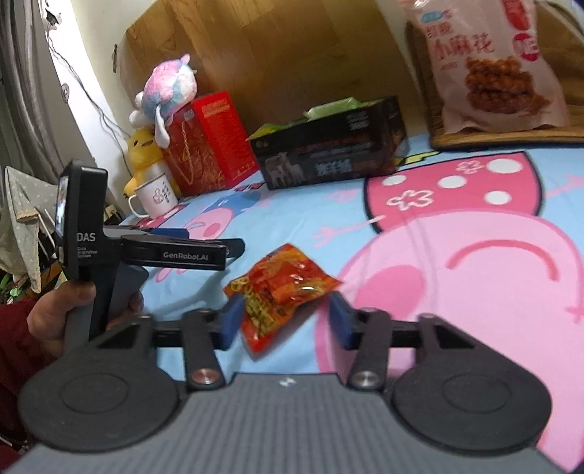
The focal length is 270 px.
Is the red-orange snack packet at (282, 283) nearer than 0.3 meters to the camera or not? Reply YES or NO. YES.
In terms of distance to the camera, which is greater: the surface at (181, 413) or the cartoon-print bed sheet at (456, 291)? cartoon-print bed sheet at (456, 291)
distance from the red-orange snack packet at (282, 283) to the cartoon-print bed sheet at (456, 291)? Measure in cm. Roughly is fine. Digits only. 11
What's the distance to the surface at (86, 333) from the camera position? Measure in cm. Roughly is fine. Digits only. 18
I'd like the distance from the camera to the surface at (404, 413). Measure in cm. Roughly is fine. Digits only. 4
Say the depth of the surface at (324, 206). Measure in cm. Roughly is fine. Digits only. 29
